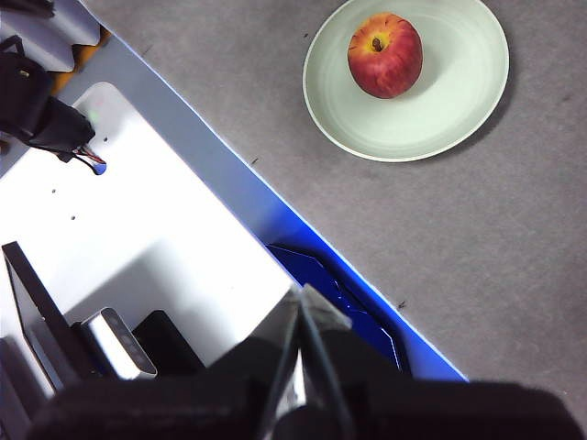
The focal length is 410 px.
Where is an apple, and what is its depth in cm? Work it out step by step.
Location: (386, 45)
Endpoints: (348, 55), (422, 55)
Span in the image = 422 - 348 = 74 px
Physical span ≈ 6.8 cm
Distance = focal length * physical span / span in the image = 410 * 6.8 / 74 = 37.7 cm
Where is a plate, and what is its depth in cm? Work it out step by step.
Location: (457, 91)
Endpoints: (303, 80), (505, 80)
Span in the image = 505 - 303 = 202 px
Physical span ≈ 20.1 cm
Distance = focal length * physical span / span in the image = 410 * 20.1 / 202 = 40.8 cm
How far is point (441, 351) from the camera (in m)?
0.372
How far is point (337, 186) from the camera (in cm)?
43.1
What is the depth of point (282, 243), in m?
1.230
